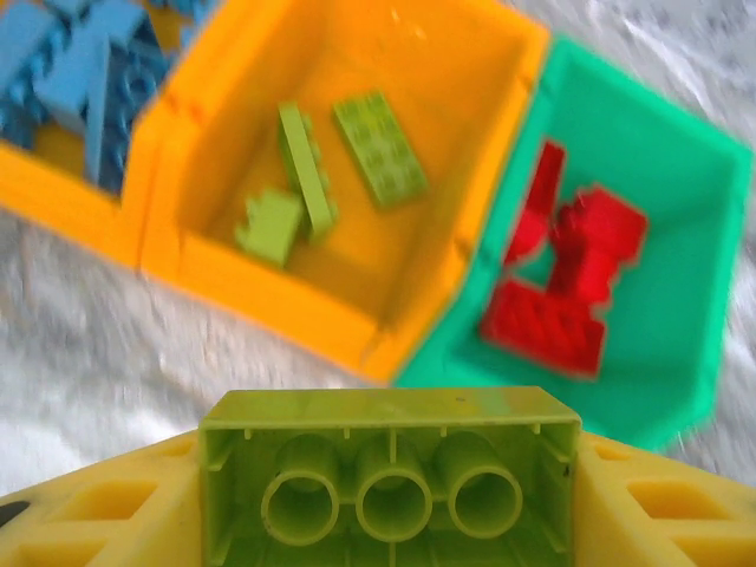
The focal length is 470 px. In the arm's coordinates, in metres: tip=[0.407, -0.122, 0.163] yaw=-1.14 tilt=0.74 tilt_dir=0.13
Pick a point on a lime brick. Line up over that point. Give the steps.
Lime brick: at (389, 474)
Going straight down, the gripper lands at: (390, 458)
Error right in the image ≈ -0.005 m
Error up in the image ≈ 0.000 m
Image right, in the arm's axes = (cos(yaw), sin(yaw)) = (cos(-1.14), sin(-1.14)) = (0.418, -0.909)
Image up, in the arm's axes = (-sin(yaw), cos(yaw)) = (0.909, 0.418)
Move = error right · image right + error up · image up = -0.005 · (0.418, -0.909) + 0.000 · (0.909, 0.418) = (-0.002, 0.005) m
New position = tip + move = (0.407, -0.122) + (-0.002, 0.005) = (0.405, -0.117) m
Distance to move = √((-0.002)² + 0.005²) = 0.005 m
Lined up before moving (within 0.02 m)? 0.005 < 0.02, so yes
